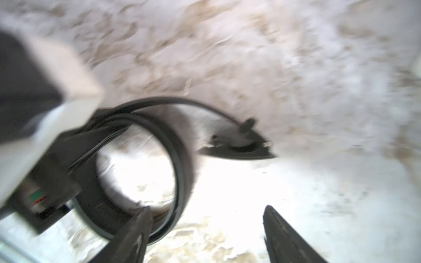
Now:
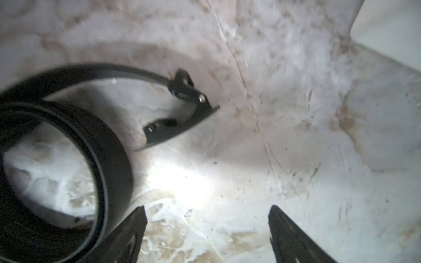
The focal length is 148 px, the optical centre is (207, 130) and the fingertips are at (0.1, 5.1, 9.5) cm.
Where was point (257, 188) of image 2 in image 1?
[301, 201]
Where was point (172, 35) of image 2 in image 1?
[240, 60]
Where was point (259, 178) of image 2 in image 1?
[304, 193]
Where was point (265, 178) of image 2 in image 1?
[310, 193]
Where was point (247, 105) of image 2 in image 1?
[301, 124]
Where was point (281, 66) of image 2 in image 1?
[338, 93]
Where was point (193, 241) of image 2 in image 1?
[235, 240]
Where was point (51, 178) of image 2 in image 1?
[124, 165]
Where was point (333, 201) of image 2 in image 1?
[381, 227]
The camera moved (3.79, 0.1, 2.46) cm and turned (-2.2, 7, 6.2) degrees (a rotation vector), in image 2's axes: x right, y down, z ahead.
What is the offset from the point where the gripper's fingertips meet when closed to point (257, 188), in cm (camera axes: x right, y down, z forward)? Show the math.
Match in image 1: (301, 201)
Lens distortion: small
With the camera's turn undone = (301, 201) rotated by (2.2, -7, -6.2) degrees = (282, 181)
Disparity in x = 282 − 257 = 25 px
Pixels from centre = 282 − 207 = 75 px
Depth = (focal length × move right − pixels from centre × move ahead) ÷ disparity = (148 × 3.79 − 75 × 2.46) ÷ 25 = (560.92 − 184.5) ÷ 25 = 376.42 ÷ 25 = 15.1 cm
Right of the camera ≈ 5.1 cm
Down from the camera ≈ 5.5 cm
From the fingertips = (right, down, depth) − fingertips = (5.1, 5.5, 15.1) − (0.1, 5.1, 9.5) = (5.0, 0.4, 5.6) cm
Between the fingers? no
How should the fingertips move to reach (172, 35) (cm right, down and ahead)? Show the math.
Match in image 1: (240, 60)
Lens distortion: small
With the camera's turn undone = (240, 60) rotated by (2.2, -7, -6.2) degrees = (214, 52)
Disparity in x = 214 − 172 = 42 px
Pixels from centre = 214 − 207 = 7 px
Depth = (focal length × move right − pixels from centre × move ahead) ÷ disparity = (148 × 3.79 − 7 × 2.46) ÷ 42 = (560.92 − 17.22) ÷ 42 = 543.7 ÷ 42 = 12.9 cm
Right of the camera ≈ -3.0 cm
Down from the camera ≈ -7.7 cm
From the fingertips = (right, down, depth) − fingertips = (-3.0, -7.7, 12.9) − (0.1, 5.1, 9.5) = (-3.1, -12.8, 3.4) cm
Between the fingers? no
